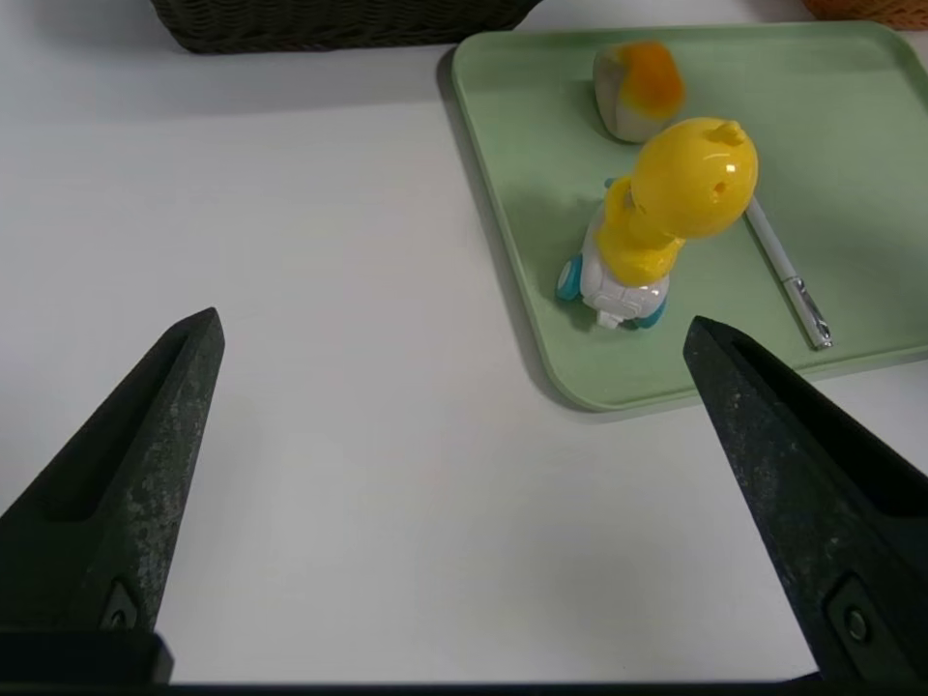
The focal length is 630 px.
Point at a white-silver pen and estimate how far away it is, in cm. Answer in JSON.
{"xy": [811, 320], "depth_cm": 36.8}
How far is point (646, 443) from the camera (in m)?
0.333
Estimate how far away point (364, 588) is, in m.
0.285
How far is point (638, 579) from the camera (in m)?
0.305
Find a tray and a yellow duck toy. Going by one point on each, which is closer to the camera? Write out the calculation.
Tray: pixel (888, 204), depth ≈ 42.7 cm
Yellow duck toy: pixel (673, 204), depth ≈ 27.3 cm
Compare the depths: 27.3 < 42.7
Closer to the camera: yellow duck toy
